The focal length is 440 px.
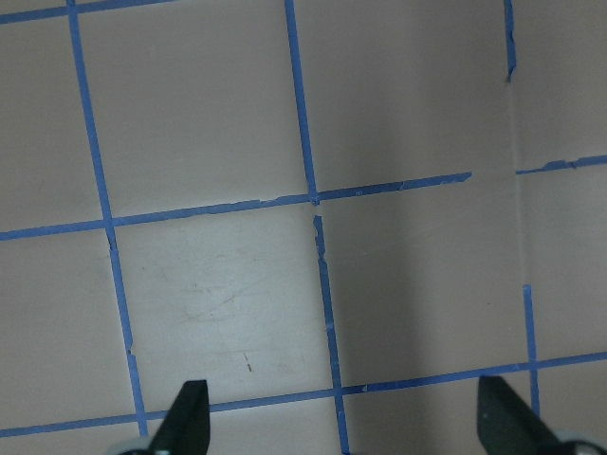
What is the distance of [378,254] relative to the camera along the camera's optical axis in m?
0.52

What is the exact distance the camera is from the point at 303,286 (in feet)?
1.72

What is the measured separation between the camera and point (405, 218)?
1.696ft

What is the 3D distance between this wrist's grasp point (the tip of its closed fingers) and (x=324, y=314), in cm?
37.0

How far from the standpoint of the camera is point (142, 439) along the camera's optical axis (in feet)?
1.77

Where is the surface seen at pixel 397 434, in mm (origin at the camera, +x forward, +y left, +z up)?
(546, -112, -259)

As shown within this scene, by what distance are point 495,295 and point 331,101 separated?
0.992 ft

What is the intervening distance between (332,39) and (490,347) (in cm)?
41.1

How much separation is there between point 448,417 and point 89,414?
0.44 metres

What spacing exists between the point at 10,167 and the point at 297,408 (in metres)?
0.44

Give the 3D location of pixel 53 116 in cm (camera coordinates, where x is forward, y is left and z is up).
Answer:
(49.7, 28.8, 12.6)

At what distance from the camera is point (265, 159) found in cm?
50.7

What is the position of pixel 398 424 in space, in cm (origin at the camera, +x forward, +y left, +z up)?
(54.4, -11.3, -24.5)

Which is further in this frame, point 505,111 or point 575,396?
point 575,396

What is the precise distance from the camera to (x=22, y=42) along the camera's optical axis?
1.598 ft

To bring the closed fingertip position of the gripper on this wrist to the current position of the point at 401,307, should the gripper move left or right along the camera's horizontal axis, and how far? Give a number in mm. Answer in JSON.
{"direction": "right", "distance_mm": 101}

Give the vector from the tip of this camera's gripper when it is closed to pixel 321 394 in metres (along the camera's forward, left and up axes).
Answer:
(0.377, -0.005, -0.148)

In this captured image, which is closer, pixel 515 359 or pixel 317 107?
pixel 317 107

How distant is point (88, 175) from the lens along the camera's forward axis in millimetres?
505

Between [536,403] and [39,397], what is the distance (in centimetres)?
61.2

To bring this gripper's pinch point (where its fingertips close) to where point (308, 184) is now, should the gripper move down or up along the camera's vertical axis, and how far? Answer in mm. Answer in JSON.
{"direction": "up", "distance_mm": 108}

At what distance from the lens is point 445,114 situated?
0.51 metres

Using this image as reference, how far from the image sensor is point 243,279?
0.52 metres

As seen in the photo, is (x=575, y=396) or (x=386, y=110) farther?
(x=575, y=396)

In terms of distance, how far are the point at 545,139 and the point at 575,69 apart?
8.5 cm
